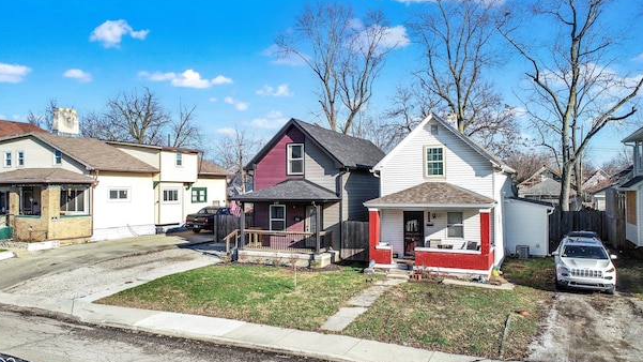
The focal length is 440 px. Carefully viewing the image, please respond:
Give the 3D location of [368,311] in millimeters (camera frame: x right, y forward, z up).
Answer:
(1335, 12424, -3681)

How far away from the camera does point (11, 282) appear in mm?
17016

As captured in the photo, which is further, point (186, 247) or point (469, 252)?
point (186, 247)

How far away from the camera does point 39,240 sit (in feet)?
79.3

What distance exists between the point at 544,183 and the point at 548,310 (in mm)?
44310

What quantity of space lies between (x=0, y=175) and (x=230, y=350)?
87.0 ft

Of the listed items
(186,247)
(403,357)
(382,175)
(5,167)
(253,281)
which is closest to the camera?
(403,357)

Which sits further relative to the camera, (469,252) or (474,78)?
(474,78)

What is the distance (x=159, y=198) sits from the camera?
3088cm

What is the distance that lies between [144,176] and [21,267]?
1140 centimetres

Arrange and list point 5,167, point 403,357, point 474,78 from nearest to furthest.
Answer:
point 403,357
point 5,167
point 474,78

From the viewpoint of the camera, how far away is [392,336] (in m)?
10.4

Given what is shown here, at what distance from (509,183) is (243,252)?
14614 mm

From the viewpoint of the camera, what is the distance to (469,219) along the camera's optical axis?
1892 centimetres

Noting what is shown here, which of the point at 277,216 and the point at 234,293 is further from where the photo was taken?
the point at 277,216

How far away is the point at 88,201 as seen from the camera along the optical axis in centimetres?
2649

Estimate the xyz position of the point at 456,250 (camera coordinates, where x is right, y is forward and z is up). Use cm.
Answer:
(526, 1711, -270)

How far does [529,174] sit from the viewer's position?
231 feet

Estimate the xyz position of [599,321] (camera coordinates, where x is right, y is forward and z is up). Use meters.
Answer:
(7.24, 11.34, -3.66)

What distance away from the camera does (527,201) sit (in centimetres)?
2168

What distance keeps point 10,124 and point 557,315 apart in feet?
167

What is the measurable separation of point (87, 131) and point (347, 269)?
5715 centimetres

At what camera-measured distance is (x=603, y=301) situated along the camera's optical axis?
1331 cm
